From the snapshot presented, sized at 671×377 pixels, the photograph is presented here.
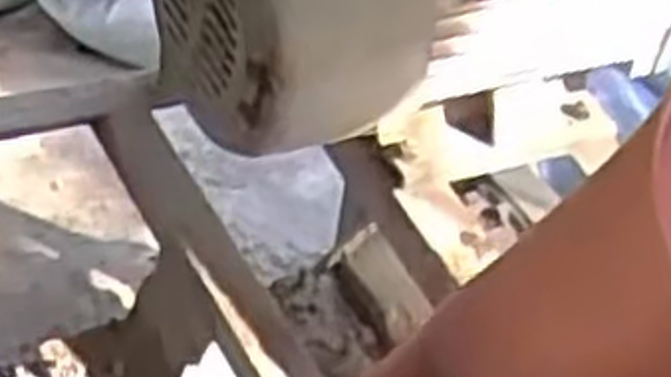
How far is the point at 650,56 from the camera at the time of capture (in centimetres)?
116.1

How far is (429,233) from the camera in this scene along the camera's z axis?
1103 mm

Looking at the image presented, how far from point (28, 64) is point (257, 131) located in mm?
1468

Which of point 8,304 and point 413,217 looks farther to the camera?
point 8,304

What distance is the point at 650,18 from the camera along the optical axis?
1128 millimetres

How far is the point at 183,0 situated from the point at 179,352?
0.345m

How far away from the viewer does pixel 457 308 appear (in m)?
0.470

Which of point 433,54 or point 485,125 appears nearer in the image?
point 433,54

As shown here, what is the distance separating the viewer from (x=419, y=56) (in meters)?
1.007

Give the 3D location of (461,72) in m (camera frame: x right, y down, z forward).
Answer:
(0.100, -0.093, 1.072)

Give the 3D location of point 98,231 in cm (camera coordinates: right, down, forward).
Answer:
(-36.6, 6.7, 202.3)

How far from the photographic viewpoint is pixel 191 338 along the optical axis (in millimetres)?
1219

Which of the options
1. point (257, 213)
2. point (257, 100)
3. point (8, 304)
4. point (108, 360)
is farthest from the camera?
point (257, 213)

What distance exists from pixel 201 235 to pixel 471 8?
1.249 feet

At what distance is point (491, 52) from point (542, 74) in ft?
0.230

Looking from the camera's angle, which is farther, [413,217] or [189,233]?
[189,233]

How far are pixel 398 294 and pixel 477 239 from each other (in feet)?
1.030

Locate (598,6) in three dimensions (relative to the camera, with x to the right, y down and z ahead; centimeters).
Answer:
(21.1, -14.7, 109.2)

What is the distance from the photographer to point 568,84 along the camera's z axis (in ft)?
3.791

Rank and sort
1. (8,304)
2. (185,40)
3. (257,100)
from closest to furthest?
(257,100) < (185,40) < (8,304)

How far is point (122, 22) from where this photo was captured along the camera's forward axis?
2.349m

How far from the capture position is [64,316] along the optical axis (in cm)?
195.0

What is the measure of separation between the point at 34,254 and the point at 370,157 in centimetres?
102.4
